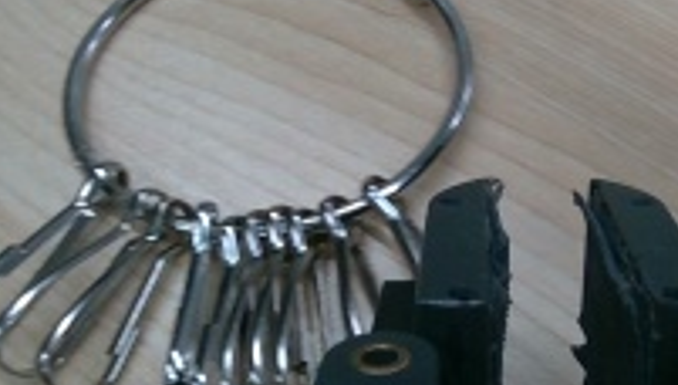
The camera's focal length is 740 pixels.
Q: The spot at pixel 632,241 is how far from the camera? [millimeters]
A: roughly 79 millimeters
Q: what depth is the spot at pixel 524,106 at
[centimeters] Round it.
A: roughly 15 centimeters
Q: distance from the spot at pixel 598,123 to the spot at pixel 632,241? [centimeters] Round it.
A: roughly 8 centimeters
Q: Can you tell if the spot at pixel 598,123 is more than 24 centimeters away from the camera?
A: no
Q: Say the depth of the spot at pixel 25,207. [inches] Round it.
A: roughly 6 inches
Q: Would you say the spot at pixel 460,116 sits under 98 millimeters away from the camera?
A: no
